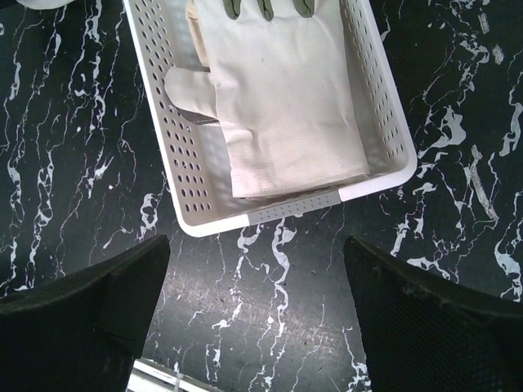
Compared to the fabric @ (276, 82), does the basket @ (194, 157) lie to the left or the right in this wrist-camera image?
left
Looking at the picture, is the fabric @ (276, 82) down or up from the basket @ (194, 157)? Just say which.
up
